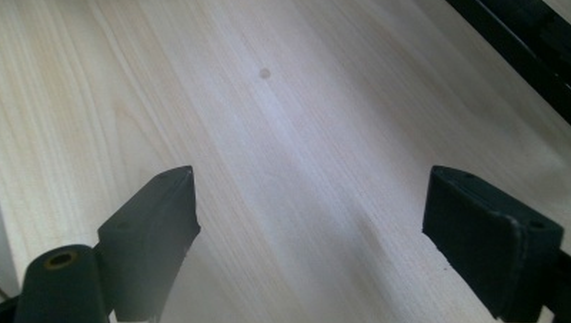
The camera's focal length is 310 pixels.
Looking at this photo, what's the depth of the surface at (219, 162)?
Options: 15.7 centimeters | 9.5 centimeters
15.7 centimeters
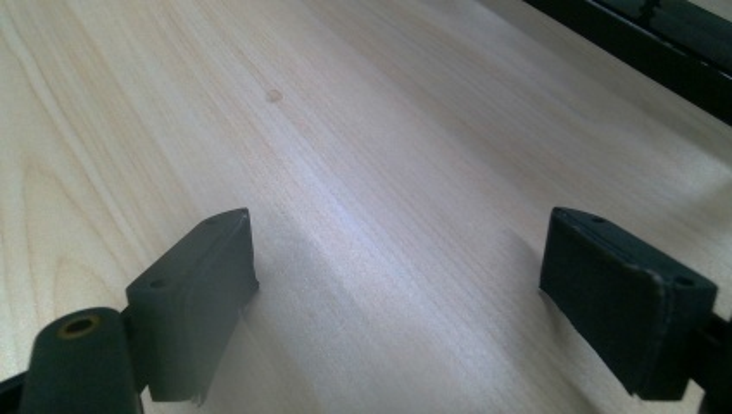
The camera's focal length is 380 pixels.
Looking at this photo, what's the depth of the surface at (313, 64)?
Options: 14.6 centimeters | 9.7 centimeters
14.6 centimeters
